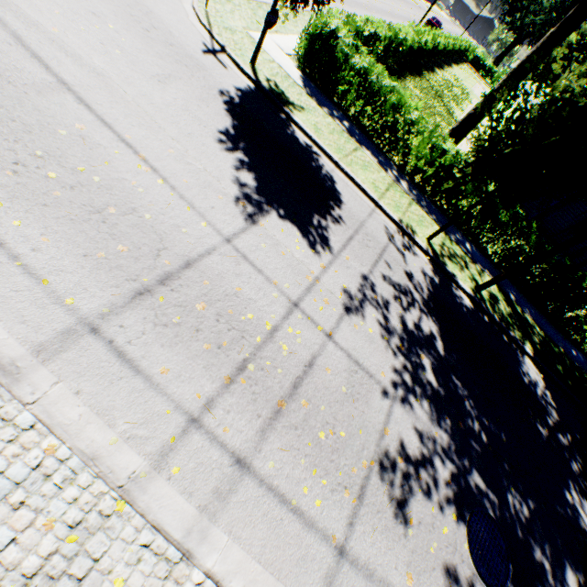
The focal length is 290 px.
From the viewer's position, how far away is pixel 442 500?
5.25 m

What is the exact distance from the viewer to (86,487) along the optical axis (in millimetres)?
3082

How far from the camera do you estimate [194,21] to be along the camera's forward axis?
9008mm

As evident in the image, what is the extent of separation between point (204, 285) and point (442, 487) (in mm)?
5627

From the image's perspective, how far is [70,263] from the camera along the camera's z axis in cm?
404

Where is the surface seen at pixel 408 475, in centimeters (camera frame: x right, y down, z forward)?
(202, 319, 515)

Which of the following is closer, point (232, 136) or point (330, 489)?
point (330, 489)

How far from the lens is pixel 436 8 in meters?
76.8

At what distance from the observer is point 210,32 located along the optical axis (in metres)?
9.05

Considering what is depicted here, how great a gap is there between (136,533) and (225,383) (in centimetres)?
183

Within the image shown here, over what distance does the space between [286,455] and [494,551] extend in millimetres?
4506

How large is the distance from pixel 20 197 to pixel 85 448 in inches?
139

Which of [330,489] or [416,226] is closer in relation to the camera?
[330,489]

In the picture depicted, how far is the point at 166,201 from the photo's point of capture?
17.5 feet

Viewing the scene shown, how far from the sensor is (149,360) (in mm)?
3949

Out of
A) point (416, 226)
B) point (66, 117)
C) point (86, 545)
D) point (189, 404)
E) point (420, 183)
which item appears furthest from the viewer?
point (420, 183)

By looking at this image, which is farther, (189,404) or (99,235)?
(99,235)

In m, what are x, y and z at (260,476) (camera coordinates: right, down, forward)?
(-0.45, 2.47, 3.96)

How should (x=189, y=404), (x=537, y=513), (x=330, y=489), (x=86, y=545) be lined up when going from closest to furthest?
(x=86, y=545), (x=189, y=404), (x=330, y=489), (x=537, y=513)

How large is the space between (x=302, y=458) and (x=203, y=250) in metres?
3.75

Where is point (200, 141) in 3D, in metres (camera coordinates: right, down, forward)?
(-2.08, -3.40, 6.57)

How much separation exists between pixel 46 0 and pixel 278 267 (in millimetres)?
7527

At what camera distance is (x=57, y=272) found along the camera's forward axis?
3902 millimetres
